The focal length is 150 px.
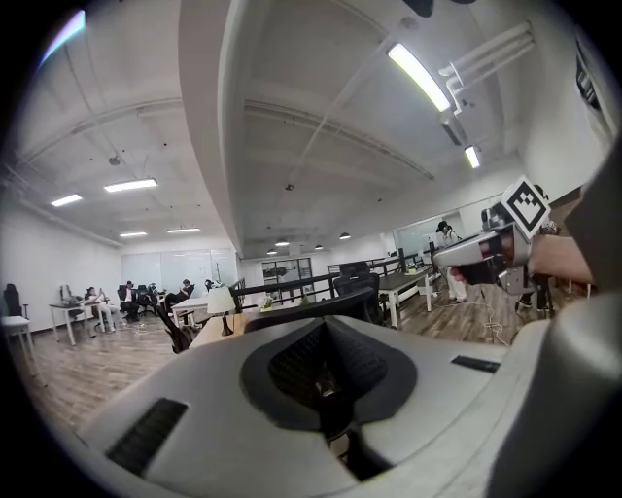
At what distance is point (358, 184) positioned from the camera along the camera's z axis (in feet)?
14.133

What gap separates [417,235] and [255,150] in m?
6.021

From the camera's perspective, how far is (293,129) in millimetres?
2153

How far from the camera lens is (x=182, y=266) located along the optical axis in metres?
4.120

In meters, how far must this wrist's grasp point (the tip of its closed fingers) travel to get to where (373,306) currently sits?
1.656

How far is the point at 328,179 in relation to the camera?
12.667 ft

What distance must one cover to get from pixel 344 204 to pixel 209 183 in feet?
16.163

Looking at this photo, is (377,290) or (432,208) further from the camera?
(432,208)

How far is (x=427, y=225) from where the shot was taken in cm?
476.6

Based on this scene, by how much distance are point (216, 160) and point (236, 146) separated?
1.484 metres

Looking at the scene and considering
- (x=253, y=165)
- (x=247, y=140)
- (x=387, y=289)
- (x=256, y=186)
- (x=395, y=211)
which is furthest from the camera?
(x=395, y=211)

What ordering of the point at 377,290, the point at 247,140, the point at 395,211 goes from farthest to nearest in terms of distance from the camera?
the point at 395,211, the point at 247,140, the point at 377,290

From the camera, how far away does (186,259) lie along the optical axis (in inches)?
167.23

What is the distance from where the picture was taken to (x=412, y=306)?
2.547 meters

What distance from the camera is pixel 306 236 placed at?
6.798 metres

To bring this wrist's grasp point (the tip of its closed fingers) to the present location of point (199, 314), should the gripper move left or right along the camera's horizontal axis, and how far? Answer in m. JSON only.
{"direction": "left", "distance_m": 2.396}

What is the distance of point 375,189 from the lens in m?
4.739

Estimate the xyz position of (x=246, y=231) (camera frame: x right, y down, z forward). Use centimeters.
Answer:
(-307.3, -68.6, 600.8)

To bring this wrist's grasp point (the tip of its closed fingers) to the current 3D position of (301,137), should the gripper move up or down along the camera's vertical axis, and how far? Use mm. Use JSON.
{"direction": "up", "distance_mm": 2095}

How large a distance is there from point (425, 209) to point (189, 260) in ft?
28.168

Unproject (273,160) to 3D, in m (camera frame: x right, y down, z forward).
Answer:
(-0.929, -1.867, 2.815)

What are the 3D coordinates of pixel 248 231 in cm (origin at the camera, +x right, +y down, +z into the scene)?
(-299.0, -64.4, 603.4)

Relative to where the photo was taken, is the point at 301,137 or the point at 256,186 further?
the point at 256,186

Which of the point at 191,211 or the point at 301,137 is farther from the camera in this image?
the point at 191,211

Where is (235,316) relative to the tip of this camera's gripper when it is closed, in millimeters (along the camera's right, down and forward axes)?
(-873, 694, 1250)

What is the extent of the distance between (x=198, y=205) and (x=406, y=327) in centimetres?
624.7

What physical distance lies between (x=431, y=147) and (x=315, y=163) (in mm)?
2825
